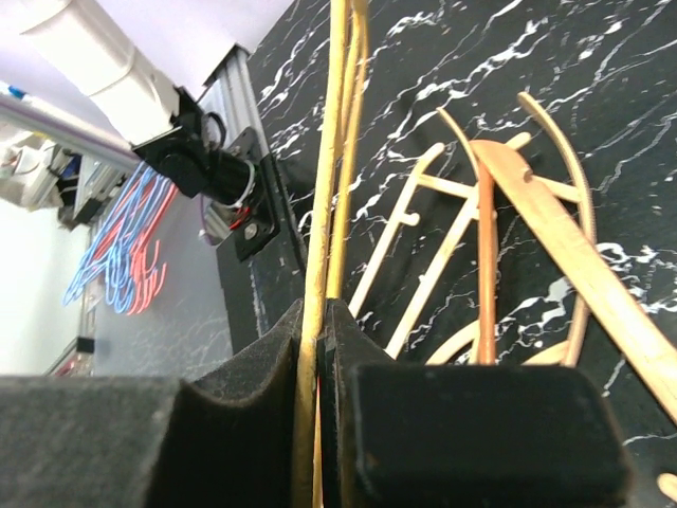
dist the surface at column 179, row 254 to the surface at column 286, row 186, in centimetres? about 23.5 centimetres
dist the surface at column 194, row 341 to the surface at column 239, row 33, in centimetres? about 50.2 centimetres
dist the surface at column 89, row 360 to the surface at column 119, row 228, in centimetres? about 24.5 centimetres
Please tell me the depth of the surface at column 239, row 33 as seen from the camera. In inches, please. about 26.8 inches
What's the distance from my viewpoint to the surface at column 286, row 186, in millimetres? about 485 millimetres
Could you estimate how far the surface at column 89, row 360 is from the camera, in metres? about 0.736 metres
